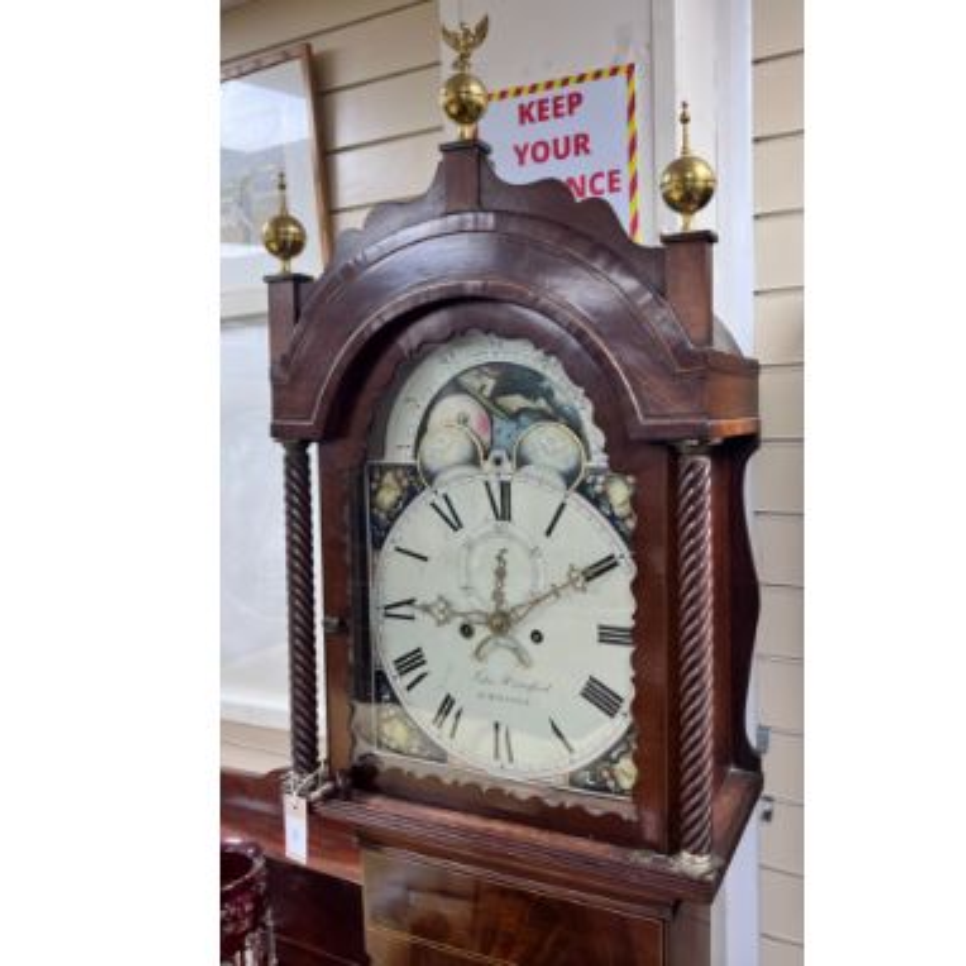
What's the 3D distance the barley twist column at pixel (x=694, y=653) to the mahogany clock case at pixel (x=635, y=408) (meters)?
0.25
How long is the barley twist column at pixel (x=694, y=653) at its longest point (meters)?
0.42
Tell me how wide the sign on wall at pixel (x=572, y=135) is. Use meters.
0.21
